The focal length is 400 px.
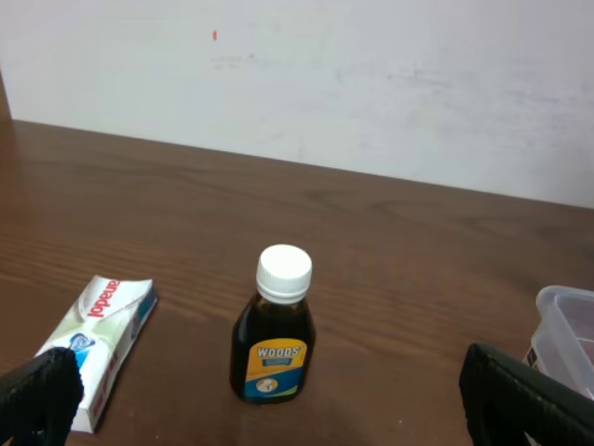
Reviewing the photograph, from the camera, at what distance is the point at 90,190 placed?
0.470 meters

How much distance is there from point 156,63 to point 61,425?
571 mm

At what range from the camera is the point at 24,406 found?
69 millimetres

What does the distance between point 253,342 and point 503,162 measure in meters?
0.492

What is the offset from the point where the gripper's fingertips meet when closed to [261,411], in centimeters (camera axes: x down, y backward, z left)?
(9.0, -16.7, 1.4)

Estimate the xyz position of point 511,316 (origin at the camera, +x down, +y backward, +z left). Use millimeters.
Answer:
(85, -382, -195)

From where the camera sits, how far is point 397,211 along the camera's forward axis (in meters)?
0.528

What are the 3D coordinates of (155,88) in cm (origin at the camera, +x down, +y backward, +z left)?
(-19.9, -58.0, 21.1)

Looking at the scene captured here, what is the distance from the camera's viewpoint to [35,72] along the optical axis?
58.5 centimetres

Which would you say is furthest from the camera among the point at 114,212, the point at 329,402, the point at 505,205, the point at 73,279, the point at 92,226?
the point at 505,205

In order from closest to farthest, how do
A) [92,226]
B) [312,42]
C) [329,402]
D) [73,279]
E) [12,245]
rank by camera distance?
[329,402]
[73,279]
[12,245]
[92,226]
[312,42]

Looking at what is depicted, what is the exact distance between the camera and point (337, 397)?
0.922 ft

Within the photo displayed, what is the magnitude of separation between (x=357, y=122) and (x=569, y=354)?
0.422 meters

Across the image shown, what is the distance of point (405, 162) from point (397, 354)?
1.129 ft

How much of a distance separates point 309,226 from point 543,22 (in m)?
0.363

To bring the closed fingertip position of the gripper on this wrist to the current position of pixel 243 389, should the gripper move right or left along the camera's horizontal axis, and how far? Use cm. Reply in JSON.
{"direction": "left", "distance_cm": 2.6}

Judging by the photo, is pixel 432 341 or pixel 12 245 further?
pixel 12 245

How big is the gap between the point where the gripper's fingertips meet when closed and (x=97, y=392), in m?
0.186

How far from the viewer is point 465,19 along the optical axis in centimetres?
49.8

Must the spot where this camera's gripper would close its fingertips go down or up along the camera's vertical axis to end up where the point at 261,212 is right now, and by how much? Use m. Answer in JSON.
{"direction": "up", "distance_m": 0.047}

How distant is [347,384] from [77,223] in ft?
1.038

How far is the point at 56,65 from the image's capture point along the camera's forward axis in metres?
0.576

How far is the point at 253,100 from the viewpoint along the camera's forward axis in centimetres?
57.4

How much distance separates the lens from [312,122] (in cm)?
58.1

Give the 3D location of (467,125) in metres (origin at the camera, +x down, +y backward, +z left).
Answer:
(-0.131, -0.561, -0.228)

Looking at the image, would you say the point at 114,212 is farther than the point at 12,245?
Yes

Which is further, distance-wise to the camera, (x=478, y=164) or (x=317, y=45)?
(x=478, y=164)
